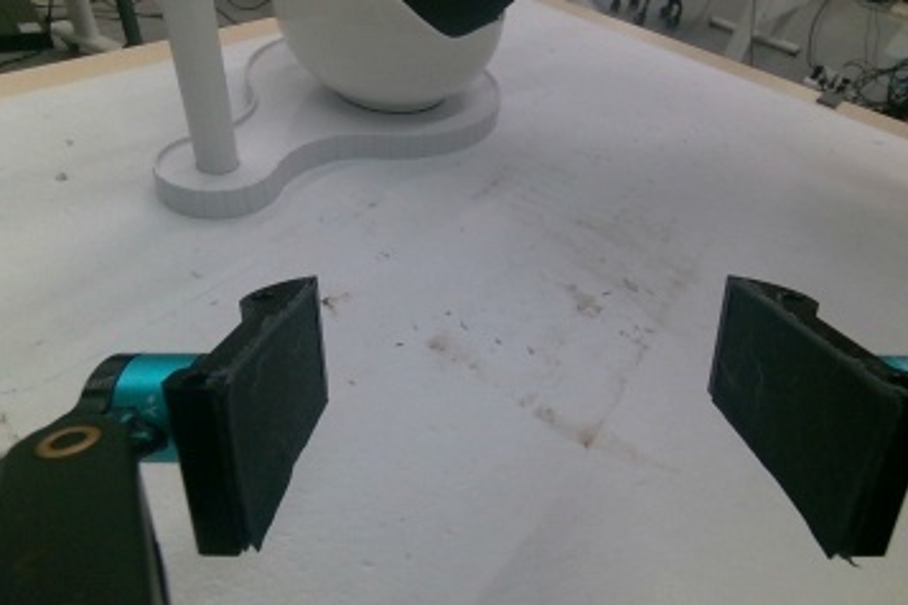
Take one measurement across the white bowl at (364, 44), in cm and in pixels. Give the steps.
Physical span ~ 11.1 cm
Opposite edges: (296, 55), (489, 55)
Span in the image = 489 - 296 = 193 px
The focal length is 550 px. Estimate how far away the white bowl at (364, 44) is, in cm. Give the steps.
Depth = focal length * physical span / span in the image = 550 * 11.1 / 193 = 31.6 cm
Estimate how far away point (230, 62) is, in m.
0.370
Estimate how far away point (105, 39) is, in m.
1.650
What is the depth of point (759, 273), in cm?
30.1
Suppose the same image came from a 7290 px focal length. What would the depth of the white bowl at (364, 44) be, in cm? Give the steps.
Depth = focal length * physical span / span in the image = 7290 * 11.1 / 193 = 419.3 cm
